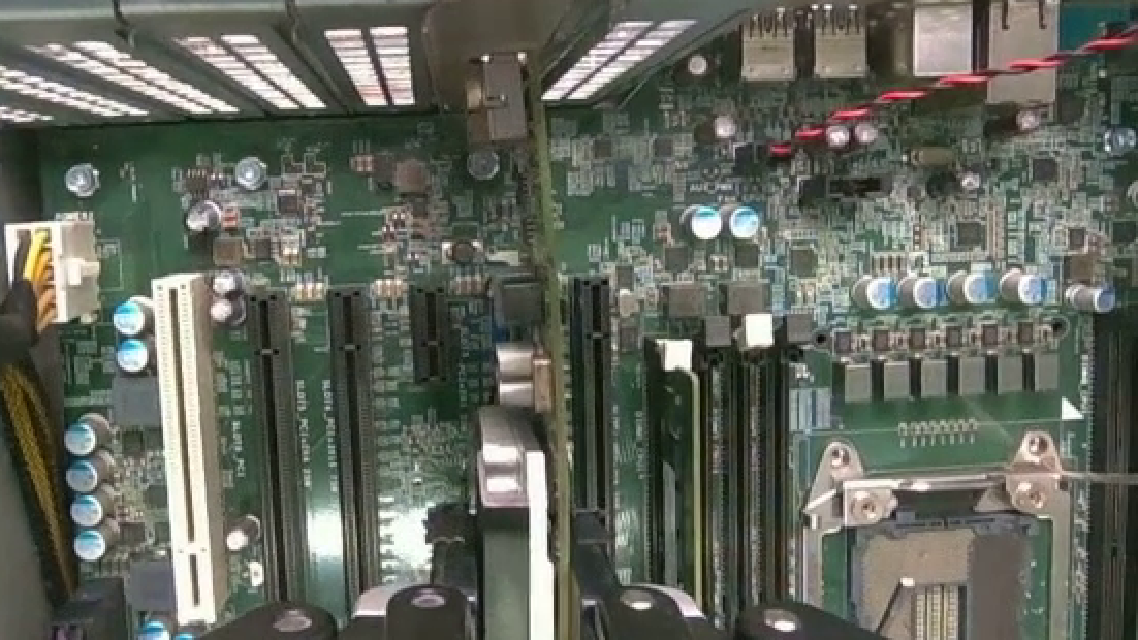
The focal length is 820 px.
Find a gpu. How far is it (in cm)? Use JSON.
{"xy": [513, 539], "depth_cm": 13.2}
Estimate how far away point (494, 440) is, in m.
0.14
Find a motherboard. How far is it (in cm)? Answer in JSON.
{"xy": [376, 207], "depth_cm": 20.6}
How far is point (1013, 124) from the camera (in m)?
0.20
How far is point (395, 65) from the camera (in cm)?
13.8
